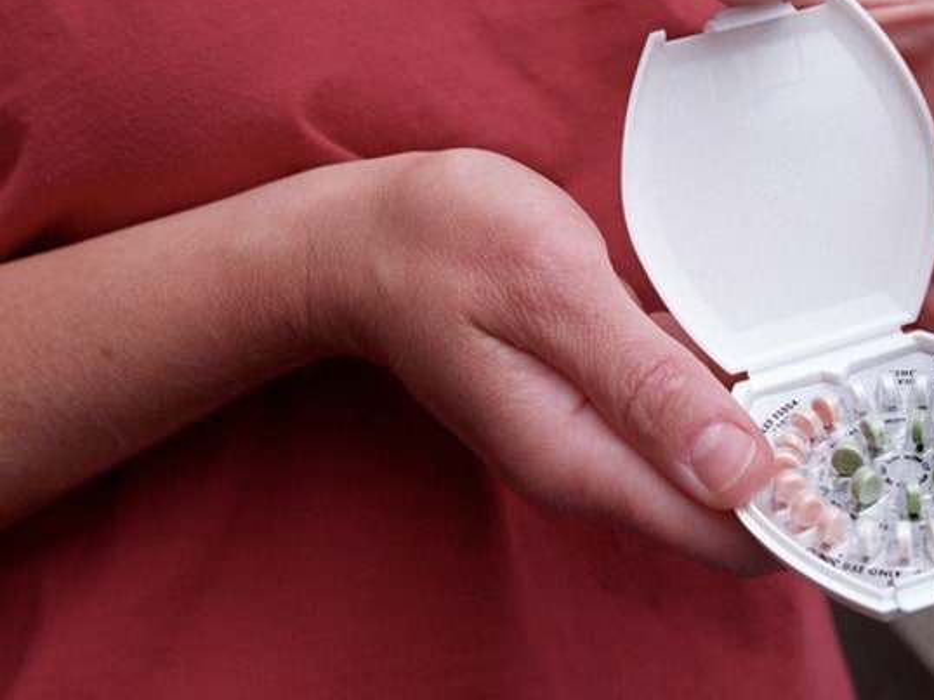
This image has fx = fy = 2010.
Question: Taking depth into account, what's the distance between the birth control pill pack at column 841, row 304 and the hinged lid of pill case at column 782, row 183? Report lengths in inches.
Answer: 1.2 inches

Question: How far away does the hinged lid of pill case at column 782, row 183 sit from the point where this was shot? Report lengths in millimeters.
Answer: 429 millimeters

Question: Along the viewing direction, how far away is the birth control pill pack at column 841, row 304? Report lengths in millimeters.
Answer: 434 millimeters

